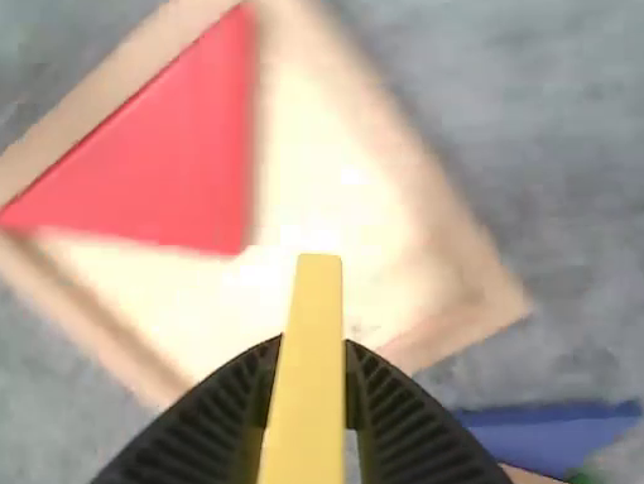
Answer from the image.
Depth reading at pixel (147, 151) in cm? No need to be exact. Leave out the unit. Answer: 15
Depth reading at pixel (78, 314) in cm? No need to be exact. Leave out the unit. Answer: 18
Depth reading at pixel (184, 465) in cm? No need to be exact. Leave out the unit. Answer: 9
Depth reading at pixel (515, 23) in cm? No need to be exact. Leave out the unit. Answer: 14
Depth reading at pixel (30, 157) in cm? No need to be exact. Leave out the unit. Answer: 16
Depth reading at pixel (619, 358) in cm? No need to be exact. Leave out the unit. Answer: 19
